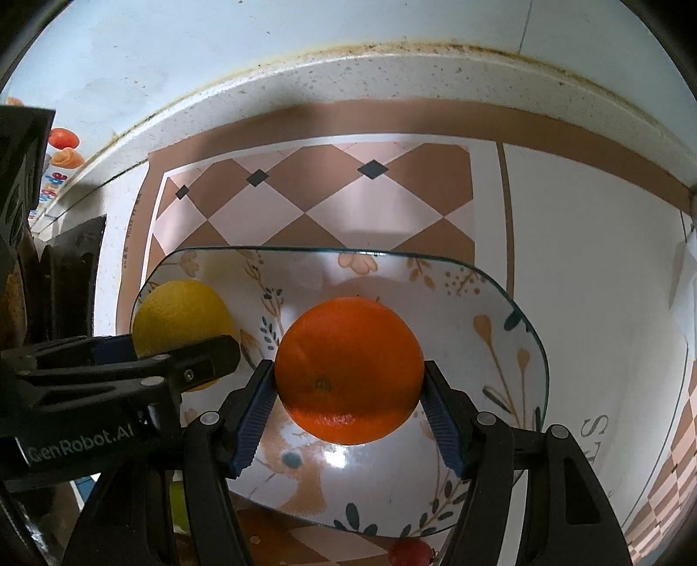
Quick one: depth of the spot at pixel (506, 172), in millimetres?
135 mm

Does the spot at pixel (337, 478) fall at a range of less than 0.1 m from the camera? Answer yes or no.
no

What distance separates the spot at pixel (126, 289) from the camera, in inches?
8.2 in

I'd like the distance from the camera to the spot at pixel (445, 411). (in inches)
3.1 in

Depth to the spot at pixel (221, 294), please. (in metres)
0.161 m

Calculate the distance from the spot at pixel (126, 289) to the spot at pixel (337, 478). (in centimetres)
26.0 cm

